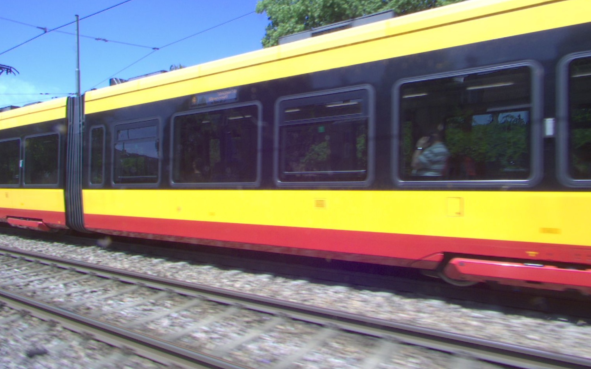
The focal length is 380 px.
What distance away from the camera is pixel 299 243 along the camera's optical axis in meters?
5.50

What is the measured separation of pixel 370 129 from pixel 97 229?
20.2ft

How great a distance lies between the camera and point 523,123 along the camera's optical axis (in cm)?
391

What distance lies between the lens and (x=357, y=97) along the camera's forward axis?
16.4ft

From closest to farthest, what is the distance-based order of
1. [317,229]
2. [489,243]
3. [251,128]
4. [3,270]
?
[489,243] < [317,229] < [3,270] < [251,128]

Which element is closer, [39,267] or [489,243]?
[489,243]

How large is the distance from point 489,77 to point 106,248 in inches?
327

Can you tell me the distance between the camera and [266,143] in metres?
8.78

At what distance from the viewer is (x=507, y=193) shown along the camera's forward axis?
4063 millimetres

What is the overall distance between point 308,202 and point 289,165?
0.61 m

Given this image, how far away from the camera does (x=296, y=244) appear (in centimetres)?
552

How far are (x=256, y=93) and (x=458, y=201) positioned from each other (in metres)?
3.34

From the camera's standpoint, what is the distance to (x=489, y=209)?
4.18 meters

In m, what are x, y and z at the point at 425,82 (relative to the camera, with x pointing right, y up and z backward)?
(1.54, 1.17, -4.56)

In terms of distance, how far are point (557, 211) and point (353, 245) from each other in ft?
7.45

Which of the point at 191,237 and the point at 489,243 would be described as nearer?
the point at 489,243

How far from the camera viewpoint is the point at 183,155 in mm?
6732

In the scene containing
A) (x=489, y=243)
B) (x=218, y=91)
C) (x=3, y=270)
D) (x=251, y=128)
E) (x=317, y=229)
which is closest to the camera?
(x=489, y=243)

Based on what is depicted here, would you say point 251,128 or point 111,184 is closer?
point 111,184

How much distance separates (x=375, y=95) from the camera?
490 centimetres

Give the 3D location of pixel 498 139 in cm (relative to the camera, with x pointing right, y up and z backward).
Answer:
(217, 46, -410)

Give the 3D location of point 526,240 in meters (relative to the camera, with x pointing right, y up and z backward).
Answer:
(2.42, -0.56, -4.01)

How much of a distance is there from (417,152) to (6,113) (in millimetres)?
11507
